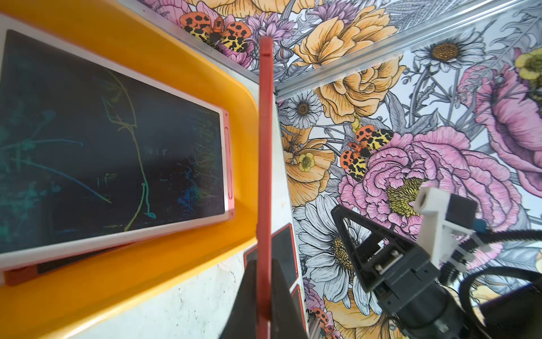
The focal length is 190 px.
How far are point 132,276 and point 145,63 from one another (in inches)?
8.91

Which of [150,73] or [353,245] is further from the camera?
[150,73]

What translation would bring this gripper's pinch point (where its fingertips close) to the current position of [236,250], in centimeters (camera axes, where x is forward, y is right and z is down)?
(16.6, -4.0, 6.1)

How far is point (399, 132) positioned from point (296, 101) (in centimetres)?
31.9

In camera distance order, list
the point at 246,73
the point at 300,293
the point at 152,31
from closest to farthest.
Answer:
the point at 152,31
the point at 246,73
the point at 300,293

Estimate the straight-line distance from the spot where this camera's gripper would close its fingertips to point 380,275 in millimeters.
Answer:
151

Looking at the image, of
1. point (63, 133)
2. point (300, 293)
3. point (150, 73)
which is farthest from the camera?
point (300, 293)

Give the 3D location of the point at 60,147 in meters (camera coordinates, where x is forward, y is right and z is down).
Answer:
(0.171, -0.184, -0.014)

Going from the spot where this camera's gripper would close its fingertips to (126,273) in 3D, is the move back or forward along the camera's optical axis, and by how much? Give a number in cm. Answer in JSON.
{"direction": "forward", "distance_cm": 8.8}

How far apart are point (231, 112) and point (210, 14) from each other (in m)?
0.162

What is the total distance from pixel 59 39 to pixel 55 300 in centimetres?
21.4

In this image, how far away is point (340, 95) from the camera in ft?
1.915

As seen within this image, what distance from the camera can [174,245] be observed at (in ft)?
0.784

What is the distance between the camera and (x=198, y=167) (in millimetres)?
289

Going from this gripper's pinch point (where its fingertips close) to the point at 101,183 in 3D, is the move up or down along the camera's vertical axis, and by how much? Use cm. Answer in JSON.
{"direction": "up", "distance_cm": 3.2}

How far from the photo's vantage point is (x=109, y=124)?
204 mm

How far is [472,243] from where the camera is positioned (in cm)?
20.9

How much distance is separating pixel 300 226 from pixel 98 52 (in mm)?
635

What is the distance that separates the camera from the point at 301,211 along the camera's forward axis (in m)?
0.662

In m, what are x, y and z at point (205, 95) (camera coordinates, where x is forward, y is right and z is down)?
(0.320, -0.100, -0.109)

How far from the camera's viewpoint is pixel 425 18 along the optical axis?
0.438 metres

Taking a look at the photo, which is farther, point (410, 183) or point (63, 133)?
point (410, 183)

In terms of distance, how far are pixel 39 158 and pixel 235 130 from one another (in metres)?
0.258

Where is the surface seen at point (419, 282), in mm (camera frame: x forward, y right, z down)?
(181, 148, 105)

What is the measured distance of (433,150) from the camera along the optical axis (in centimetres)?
47.4

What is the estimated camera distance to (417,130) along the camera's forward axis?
489mm

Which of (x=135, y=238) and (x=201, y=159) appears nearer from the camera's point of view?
(x=135, y=238)
